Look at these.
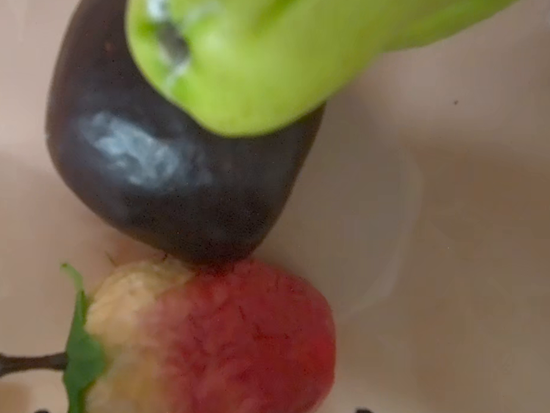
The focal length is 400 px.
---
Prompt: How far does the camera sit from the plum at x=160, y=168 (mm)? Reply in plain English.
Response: Measured from the camera, the plum at x=160, y=168 is 76 millimetres away.

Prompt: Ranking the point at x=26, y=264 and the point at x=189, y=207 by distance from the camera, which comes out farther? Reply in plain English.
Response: When the point at x=26, y=264 and the point at x=189, y=207 are compared by camera distance, the farther is the point at x=26, y=264.

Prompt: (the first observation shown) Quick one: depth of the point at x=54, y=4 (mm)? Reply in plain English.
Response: The distance from the camera to the point at x=54, y=4 comes out to 94 millimetres.

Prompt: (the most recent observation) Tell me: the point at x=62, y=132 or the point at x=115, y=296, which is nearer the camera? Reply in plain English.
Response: When the point at x=62, y=132 and the point at x=115, y=296 are compared by distance to the camera, the closer is the point at x=62, y=132.

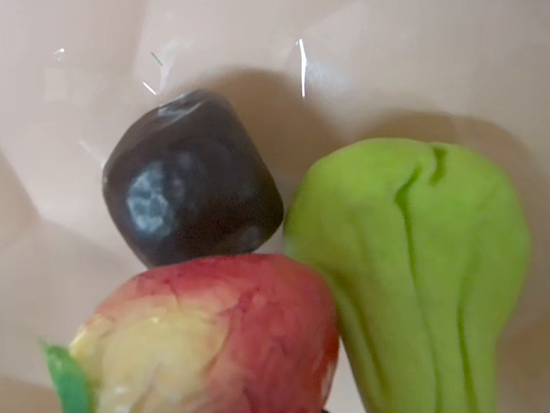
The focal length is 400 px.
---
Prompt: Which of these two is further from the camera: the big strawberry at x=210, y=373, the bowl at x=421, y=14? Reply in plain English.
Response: Between the bowl at x=421, y=14 and the big strawberry at x=210, y=373, the one that lies farther from the camera is the bowl.

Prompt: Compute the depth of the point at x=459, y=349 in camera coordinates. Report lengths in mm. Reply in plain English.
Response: The point at x=459, y=349 lies at roughly 117 millimetres from the camera.

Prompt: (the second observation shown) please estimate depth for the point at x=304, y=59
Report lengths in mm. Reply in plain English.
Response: The distance from the camera to the point at x=304, y=59 is 156 millimetres.

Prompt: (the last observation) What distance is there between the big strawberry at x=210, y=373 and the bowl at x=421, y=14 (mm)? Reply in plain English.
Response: The 3D distance between the big strawberry at x=210, y=373 and the bowl at x=421, y=14 comes to 123 millimetres.

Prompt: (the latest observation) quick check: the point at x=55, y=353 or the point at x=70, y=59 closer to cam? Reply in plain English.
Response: Between the point at x=70, y=59 and the point at x=55, y=353, the nearer to the camera turns out to be the point at x=55, y=353.

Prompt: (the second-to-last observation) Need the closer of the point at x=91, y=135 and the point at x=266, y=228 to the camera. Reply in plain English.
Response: Of the point at x=91, y=135 and the point at x=266, y=228, the lower depth value goes to the point at x=91, y=135.

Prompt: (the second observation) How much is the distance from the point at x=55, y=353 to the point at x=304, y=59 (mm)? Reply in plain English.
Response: Between the point at x=55, y=353 and the point at x=304, y=59, the distance is 126 millimetres.

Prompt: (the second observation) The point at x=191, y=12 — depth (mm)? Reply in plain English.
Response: The distance between the lens and the point at x=191, y=12 is 144 millimetres.

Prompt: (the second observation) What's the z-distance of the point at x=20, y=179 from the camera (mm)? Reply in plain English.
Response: The point at x=20, y=179 sits 140 millimetres from the camera.

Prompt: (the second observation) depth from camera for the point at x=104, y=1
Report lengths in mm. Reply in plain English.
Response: The estimated depth of the point at x=104, y=1 from the camera is 133 millimetres.

